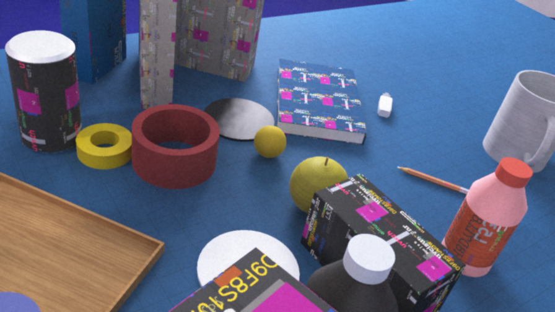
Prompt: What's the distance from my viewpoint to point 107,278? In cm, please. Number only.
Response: 47.1

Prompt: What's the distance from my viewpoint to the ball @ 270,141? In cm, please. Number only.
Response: 62.3

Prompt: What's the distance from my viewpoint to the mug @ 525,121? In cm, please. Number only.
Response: 67.8

